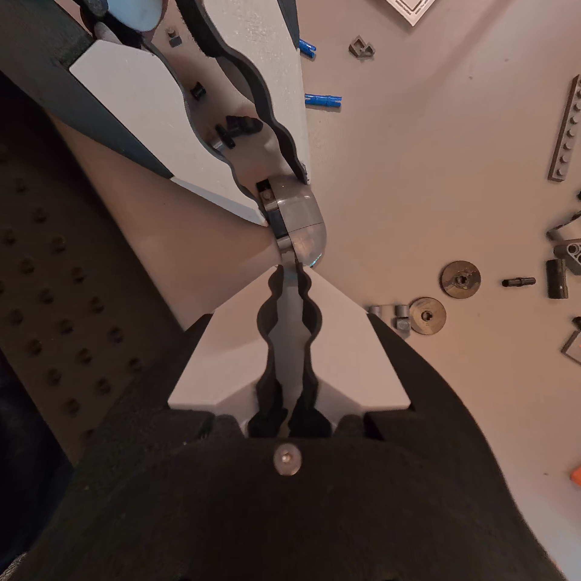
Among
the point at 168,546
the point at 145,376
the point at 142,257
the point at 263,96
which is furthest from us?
the point at 142,257

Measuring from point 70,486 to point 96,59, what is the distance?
4.54 inches

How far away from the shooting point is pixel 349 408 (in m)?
0.065

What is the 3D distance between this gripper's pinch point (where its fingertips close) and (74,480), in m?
0.124

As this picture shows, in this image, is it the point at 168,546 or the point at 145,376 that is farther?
the point at 145,376

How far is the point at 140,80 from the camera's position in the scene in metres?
0.083

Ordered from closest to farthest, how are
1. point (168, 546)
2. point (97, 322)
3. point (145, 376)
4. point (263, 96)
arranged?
1. point (168, 546)
2. point (145, 376)
3. point (263, 96)
4. point (97, 322)

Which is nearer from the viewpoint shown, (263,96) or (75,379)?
(263,96)

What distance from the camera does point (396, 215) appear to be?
0.519 ft

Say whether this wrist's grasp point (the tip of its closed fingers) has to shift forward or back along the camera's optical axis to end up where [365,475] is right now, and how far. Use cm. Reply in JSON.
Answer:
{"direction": "back", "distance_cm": 10.5}

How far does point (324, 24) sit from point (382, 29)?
0.038 metres

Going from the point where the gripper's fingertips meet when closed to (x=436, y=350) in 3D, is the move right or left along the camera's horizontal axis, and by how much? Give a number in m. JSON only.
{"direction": "right", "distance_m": 0.094}

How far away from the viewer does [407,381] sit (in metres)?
0.070

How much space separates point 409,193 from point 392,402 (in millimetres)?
141

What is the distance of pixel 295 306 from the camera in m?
0.162

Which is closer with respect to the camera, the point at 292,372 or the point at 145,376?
the point at 145,376

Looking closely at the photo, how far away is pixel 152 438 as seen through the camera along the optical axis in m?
0.056

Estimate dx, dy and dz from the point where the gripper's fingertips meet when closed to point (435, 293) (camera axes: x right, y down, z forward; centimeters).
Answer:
(9.3, 1.7, 0.5)

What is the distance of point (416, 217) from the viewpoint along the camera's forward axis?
0.157 m

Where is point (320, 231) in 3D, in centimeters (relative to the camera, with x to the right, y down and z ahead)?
(1.9, -3.7, 15.4)

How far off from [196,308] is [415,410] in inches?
5.57

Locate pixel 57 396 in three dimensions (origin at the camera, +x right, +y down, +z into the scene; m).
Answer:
(-0.142, 0.065, 0.148)

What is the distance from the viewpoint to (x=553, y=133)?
152mm

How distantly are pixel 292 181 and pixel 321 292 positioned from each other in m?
0.088

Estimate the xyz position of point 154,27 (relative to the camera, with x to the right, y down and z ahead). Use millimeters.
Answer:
(-55, -107, 99)

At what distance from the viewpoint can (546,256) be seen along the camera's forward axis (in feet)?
0.502

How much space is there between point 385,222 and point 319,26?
0.445ft
